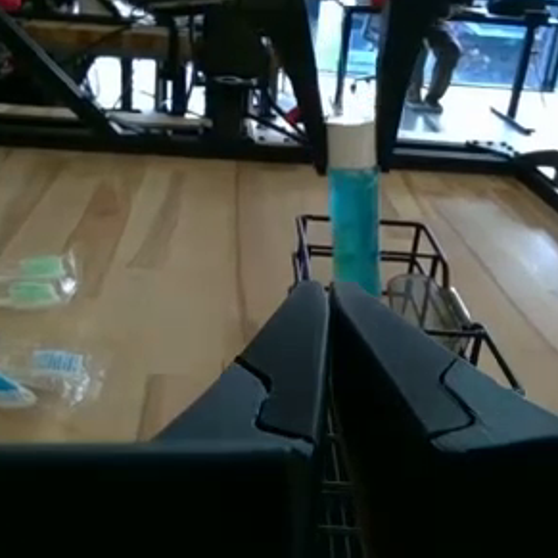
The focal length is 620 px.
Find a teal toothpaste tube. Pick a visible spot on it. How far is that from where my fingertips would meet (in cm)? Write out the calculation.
Where the fingertips would meet: at (340, 312), depth ≈ 10.9 cm
Teal toothpaste tube: at (353, 223), depth ≈ 26.5 cm
Ahead = object depth − fingertip depth = 26.5 − 10.9 = 15.6 cm
Right of the fingertips ≈ 2.1 cm
Down from the fingertips ≈ -1.1 cm
Total distance = √(ahead² + right² + down²) = √(15.6² + 2.1² + (-1.1)²) = 15.8 cm
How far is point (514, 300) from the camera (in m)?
0.484
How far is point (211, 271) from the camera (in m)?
0.487
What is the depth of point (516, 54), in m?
4.375
